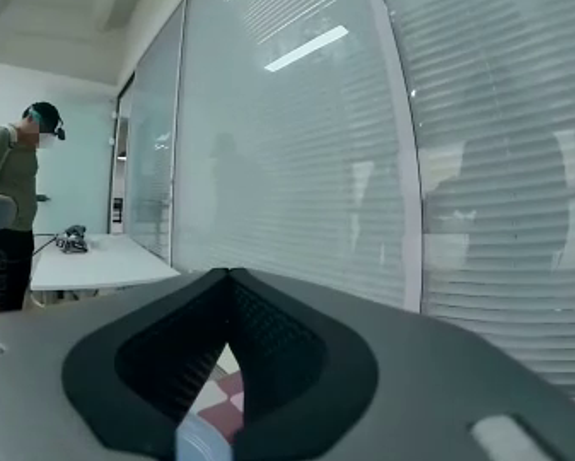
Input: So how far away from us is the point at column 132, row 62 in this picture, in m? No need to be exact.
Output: about 1.72 metres
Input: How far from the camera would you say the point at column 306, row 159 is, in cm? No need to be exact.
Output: about 62 centimetres
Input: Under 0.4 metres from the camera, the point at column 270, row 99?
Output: nope
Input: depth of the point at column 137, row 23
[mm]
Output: about 1674 millimetres
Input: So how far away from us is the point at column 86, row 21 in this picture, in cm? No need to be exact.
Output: about 168 centimetres
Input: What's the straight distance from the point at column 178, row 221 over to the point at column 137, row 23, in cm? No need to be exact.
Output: about 223 centimetres
